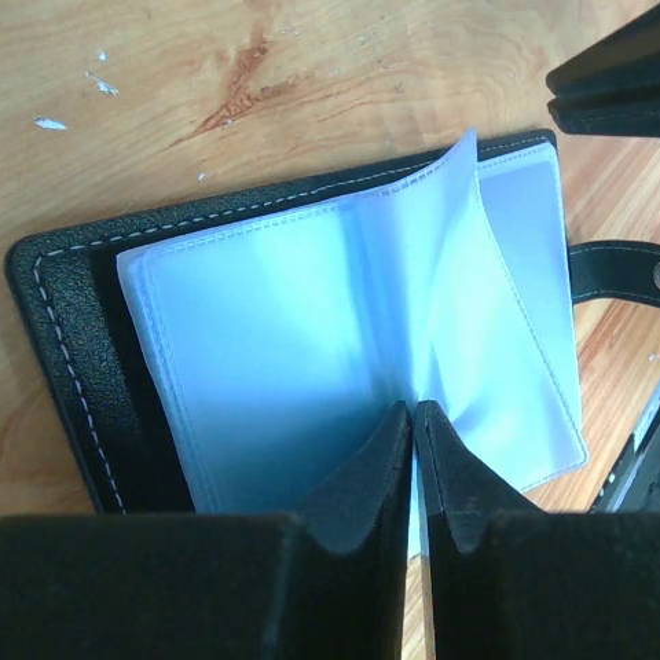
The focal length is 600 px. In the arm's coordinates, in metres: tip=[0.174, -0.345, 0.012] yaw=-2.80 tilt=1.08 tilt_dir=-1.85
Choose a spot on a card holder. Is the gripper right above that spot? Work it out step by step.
Card holder: at (59, 261)
Spot straight below the gripper: (395, 406)
Gap right in the image ≈ -0.080 m
Gap up in the image ≈ 0.033 m
Image right, in the arm's axes = (cos(yaw), sin(yaw)) = (cos(-2.80), sin(-2.80)) = (-0.942, -0.335)
Image up, in the arm's axes = (-sin(yaw), cos(yaw)) = (0.335, -0.942)
Move = gap right × image right + gap up × image up = -0.080 × (-0.942, -0.335) + 0.033 × (0.335, -0.942) = (0.086, -0.004) m
New position = tip + move = (0.174, -0.345) + (0.086, -0.004) = (0.260, -0.349) m
Distance to move = √(0.086² + (-0.004)²) = 0.086 m
Lined up (within 0.02 m)? 0.086 ≥ 0.02, so no
